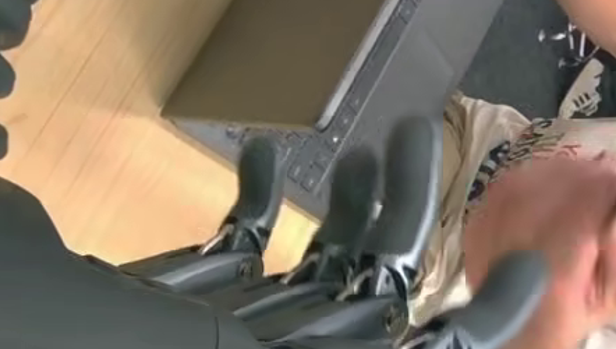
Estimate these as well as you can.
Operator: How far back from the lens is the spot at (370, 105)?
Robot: Roughly 20.8 inches.
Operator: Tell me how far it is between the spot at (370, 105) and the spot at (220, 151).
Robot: Roughly 5.9 inches.
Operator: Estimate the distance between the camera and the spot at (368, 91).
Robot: Roughly 20.6 inches.
